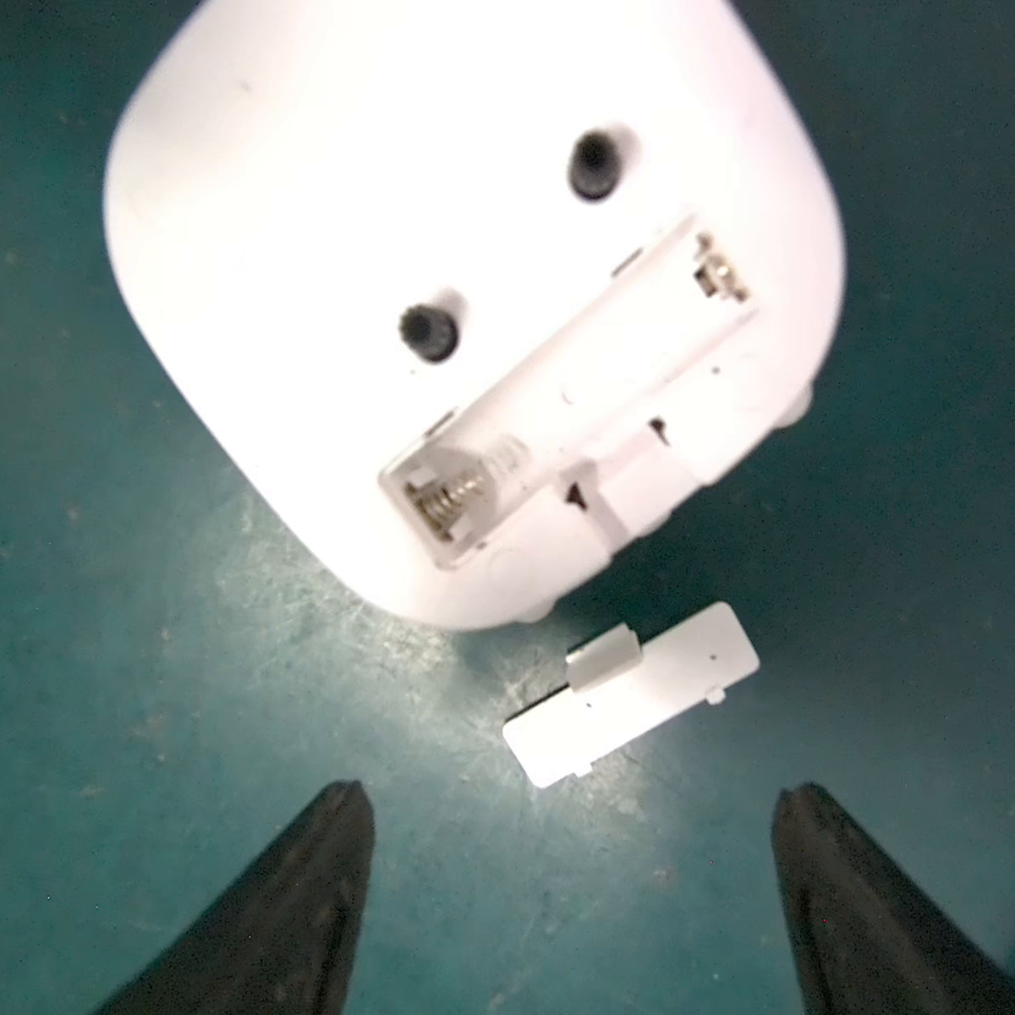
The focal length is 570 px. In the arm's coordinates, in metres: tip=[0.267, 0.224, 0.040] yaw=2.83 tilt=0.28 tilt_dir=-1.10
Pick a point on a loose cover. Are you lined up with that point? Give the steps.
Loose cover: at (633, 694)
Where the gripper would land: (587, 698)
Error right in the picture ≈ 0.011 m
Error up in the picture ≈ 0.001 m
Picture right, in the arm's axes = (cos(yaw), sin(yaw)) = (cos(2.83), sin(2.83)) = (-0.952, 0.307)
Picture up, in the arm's axes = (-sin(yaw), cos(yaw)) = (-0.307, -0.952)
Move = error right · picture right + error up · picture up = 0.011 · (-0.952, 0.307) + 0.001 · (-0.307, -0.952) = (-0.011, 0.002) m
Target = tip + move = (0.267, 0.224) + (-0.011, 0.002) = (0.256, 0.226) m
Length of the move = √((-0.011)² + 0.002²) = 0.011 m
Lined up (within 0.02 m)? 0.011 < 0.02, so yes
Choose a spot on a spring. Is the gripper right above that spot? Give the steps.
Spring: at (457, 502)
Where the gripper would land: (587, 698)
Error right in the picture ≈ -0.025 m
Error up in the picture ≈ 0.043 m
Picture right, in the arm's axes = (cos(yaw), sin(yaw)) = (cos(2.83), sin(2.83)) = (-0.952, 0.307)
Picture up, in the arm's axes = (-sin(yaw), cos(yaw)) = (-0.307, -0.952)
Move = error right · picture right + error up · picture up = -0.025 · (-0.952, 0.307) + 0.043 · (-0.307, -0.952) = (0.011, -0.049) m
Target = tip + move = (0.267, 0.224) + (0.011, -0.049) = (0.278, 0.175) m
Length of the move = √(0.011² + (-0.049)²) = 0.050 m
Lined up (within 0.02 m)? 0.050 ≥ 0.02, so no
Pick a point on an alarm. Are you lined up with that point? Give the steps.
Alarm: at (451, 307)
Where the gripper would land: (587, 698)
Error right in the picture ≈ -0.023 m
Error up in the picture ≈ 0.077 m
Picture right, in the arm's axes = (cos(yaw), sin(yaw)) = (cos(2.83), sin(2.83)) = (-0.952, 0.307)
Picture up, in the arm's axes = (-sin(yaw), cos(yaw)) = (-0.307, -0.952)
Move = error right · picture right + error up · picture up = -0.023 · (-0.952, 0.307) + 0.077 · (-0.307, -0.952) = (-0.002, -0.080) m
Target = tip + move = (0.267, 0.224) + (-0.002, -0.080) = (0.265, 0.144) m
Length of the move = √((-0.002)² + (-0.080)²) = 0.080 m
Lined up (within 0.02 m)? 0.080 ≥ 0.02, so no
